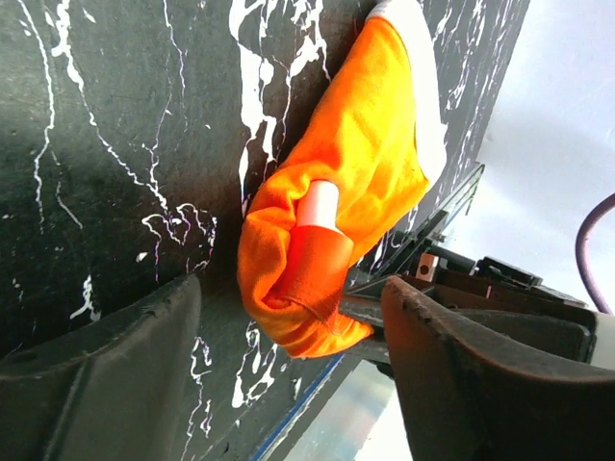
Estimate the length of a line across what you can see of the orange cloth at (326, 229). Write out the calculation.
Real size ≈ 13.3 cm
Opposite edges: (280, 345), (401, 42)
Size in pixels = √((401 − 280)² + (345 − 42)²) = 326 px
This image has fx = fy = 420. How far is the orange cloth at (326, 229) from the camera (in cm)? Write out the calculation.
Distance from the camera = focal length × real size / size in pixels = 420 × 13.3 / 326 = 17.1 cm
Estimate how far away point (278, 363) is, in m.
0.256
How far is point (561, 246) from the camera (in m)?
0.655
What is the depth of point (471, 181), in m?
0.638
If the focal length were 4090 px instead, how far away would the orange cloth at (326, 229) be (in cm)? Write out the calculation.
Distance from the camera = focal length × real size / size in pixels = 4090 × 13.3 / 326 = 166.9 cm
